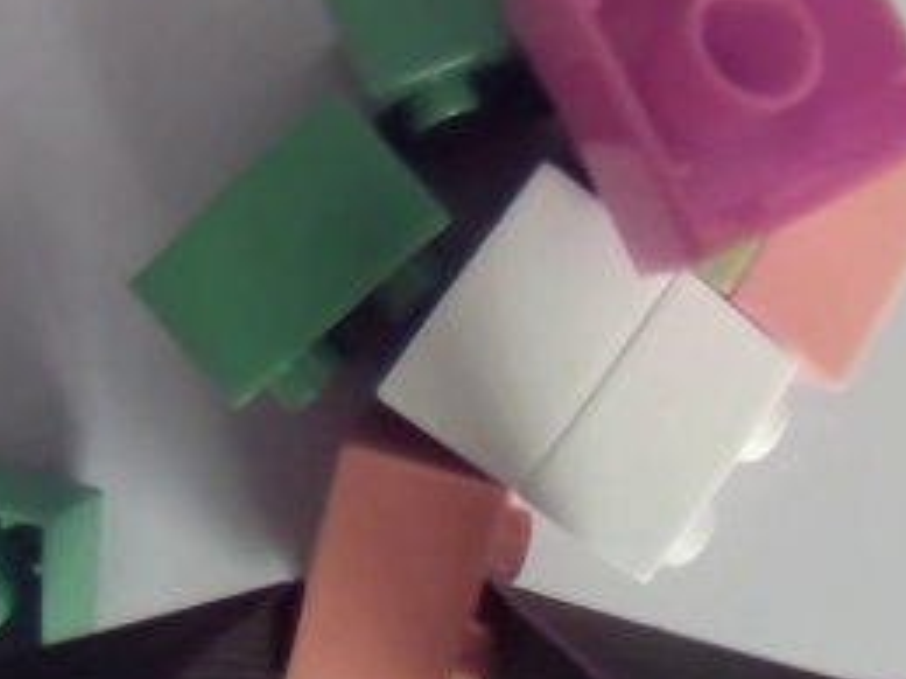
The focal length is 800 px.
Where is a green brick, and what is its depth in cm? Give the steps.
Pixel: (320, 222)
Opposite edges: (193, 361), (406, 169)
Apparent size = √((406 − 193)² + (361 − 169)²) = 287 px
True size ≈ 3.1 cm
Depth = focal length × true size ÷ apparent size = 800 × 3.1 ÷ 287 = 8.6 cm
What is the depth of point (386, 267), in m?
0.084
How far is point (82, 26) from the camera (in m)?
0.111
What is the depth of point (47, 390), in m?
0.117
